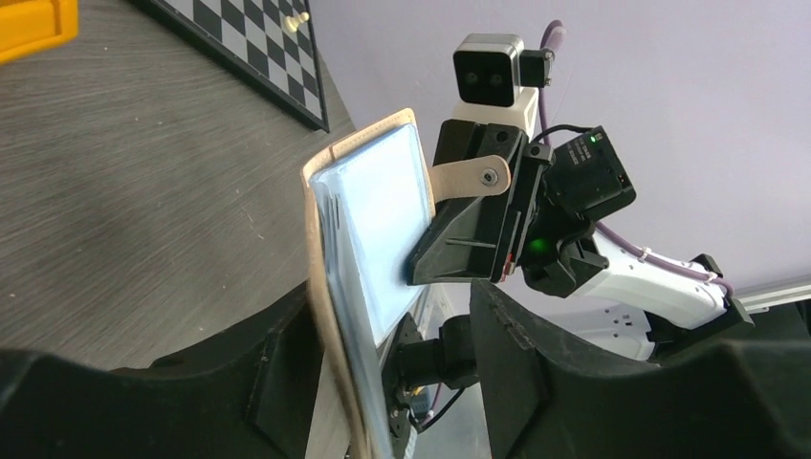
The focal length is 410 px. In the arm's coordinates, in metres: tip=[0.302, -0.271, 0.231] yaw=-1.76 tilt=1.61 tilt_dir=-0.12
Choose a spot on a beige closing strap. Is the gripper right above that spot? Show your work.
Beige closing strap: at (477, 177)
Spot straight below the gripper: (50, 399)
Error right in the image ≈ 0.041 m
Error up in the image ≈ 0.089 m
Image right, in the arm's axes = (cos(yaw), sin(yaw)) = (cos(-1.76), sin(-1.76)) = (-0.188, -0.982)
Image up, in the arm's axes = (-sin(yaw), cos(yaw)) = (0.982, -0.188)
Move = error right * image right + error up * image up = 0.041 * (-0.188, -0.982) + 0.089 * (0.982, -0.188) = (0.080, -0.057) m
Target = tip + move = (0.302, -0.271) + (0.080, -0.057) = (0.382, -0.328) m
Length of the move = sqrt(0.080^2 + (-0.057)^2) = 0.098 m
Lined up (within 0.02 m)? 0.098 >= 0.02, so no
